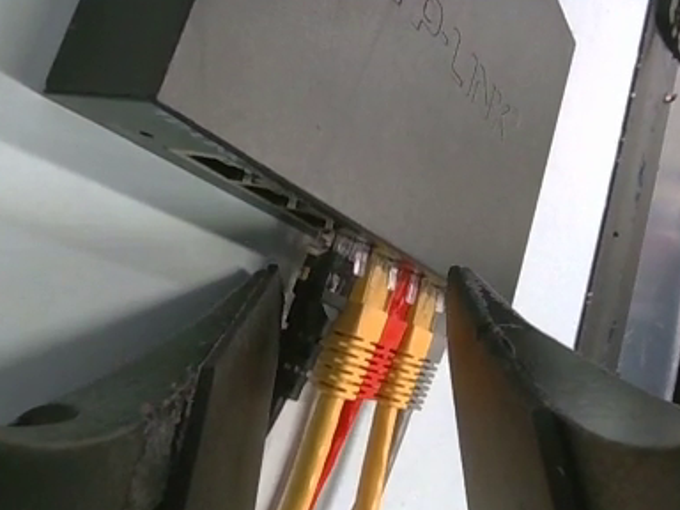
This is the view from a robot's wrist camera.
**How far from the point at x=409, y=275 is the point at x=154, y=87?
a: 0.021 metres
b: 0.057 metres
c: 0.094 metres
d: 0.034 metres**
c

**How far from the point at x=668, y=211 is the point at x=383, y=13?
a: 0.366 metres
b: 0.551 metres**
b

**How far from the point at x=579, y=162 is the point at x=535, y=43?
a: 0.167 metres
b: 0.096 metres
c: 0.291 metres
d: 0.508 metres**
a

